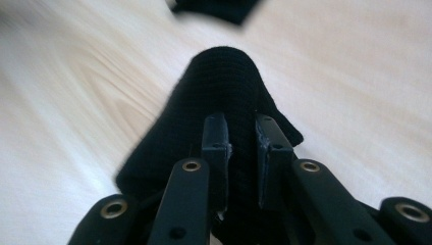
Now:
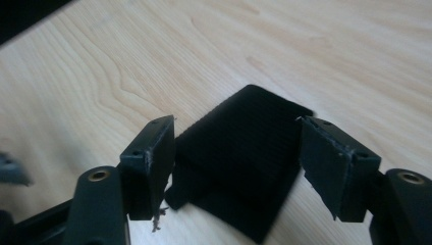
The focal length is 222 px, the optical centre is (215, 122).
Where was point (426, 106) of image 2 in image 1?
out of view
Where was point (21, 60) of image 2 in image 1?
out of view
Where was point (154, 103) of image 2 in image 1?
out of view
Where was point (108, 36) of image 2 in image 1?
out of view
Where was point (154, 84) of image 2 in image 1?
out of view
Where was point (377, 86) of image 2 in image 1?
out of view
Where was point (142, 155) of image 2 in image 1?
on the gripper
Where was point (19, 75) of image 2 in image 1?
out of view
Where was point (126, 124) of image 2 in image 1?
out of view
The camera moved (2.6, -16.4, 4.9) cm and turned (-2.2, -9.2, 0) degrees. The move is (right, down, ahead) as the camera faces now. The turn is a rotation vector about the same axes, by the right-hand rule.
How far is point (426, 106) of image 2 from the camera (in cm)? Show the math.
In image 1: out of view, so can't triangulate
Estimated depth ~ 16.1 cm
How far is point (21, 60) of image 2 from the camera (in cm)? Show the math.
In image 1: out of view, so can't triangulate
Estimated depth ~ 27.2 cm
